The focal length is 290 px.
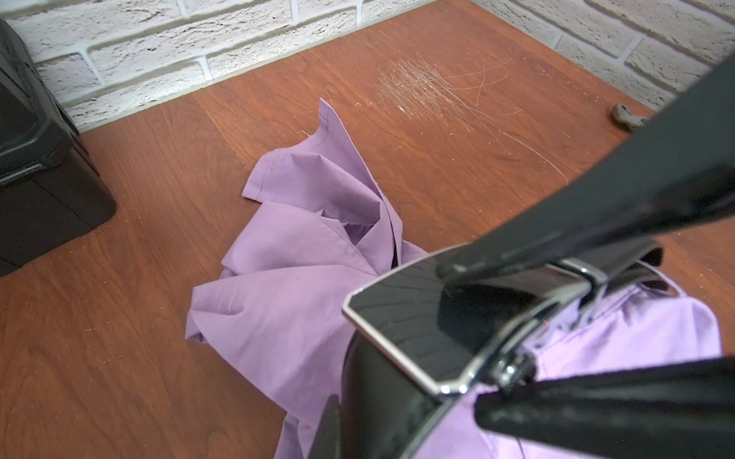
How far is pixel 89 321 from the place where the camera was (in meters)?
0.256

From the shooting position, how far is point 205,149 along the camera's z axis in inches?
14.86

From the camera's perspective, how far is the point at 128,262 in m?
0.288

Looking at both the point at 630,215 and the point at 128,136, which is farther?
the point at 128,136

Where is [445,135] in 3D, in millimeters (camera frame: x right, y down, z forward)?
(112, -128, 434)

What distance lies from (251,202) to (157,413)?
21.0 cm

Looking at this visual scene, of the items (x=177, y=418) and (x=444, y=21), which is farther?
(x=444, y=21)

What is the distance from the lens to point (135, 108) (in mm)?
428

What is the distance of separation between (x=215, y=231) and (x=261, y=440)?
0.664 ft

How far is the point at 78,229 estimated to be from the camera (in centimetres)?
28.9

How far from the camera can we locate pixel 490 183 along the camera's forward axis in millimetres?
397

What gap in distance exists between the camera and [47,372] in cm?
23.2

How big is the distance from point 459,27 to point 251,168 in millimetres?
503

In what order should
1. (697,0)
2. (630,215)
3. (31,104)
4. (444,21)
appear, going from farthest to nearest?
(444,21)
(697,0)
(31,104)
(630,215)

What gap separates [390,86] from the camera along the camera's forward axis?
0.481 m

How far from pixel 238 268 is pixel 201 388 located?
0.101 meters

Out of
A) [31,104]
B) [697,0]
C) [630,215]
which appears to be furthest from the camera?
[697,0]

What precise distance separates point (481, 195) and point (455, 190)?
0.109 feet

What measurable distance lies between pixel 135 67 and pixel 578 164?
64.6cm

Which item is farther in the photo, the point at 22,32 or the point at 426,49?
the point at 426,49

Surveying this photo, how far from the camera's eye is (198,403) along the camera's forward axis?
0.767ft

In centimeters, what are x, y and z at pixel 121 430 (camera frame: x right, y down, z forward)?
(-20.0, 15.3, 21.9)

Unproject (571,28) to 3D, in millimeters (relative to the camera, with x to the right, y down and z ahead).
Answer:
(376, -348, 573)
